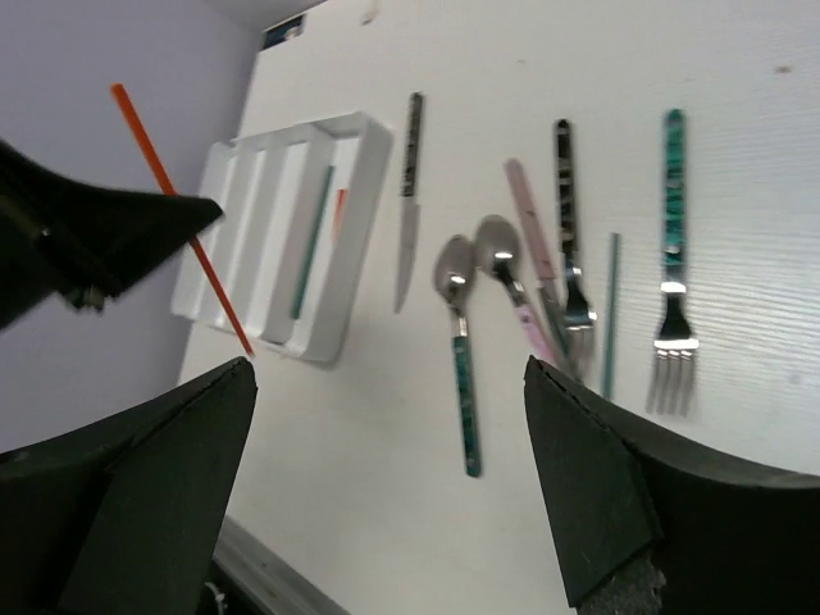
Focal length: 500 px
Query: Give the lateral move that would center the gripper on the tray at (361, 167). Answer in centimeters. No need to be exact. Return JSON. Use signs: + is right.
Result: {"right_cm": -5}
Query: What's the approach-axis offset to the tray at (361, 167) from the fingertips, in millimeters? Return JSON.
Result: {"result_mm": 369}
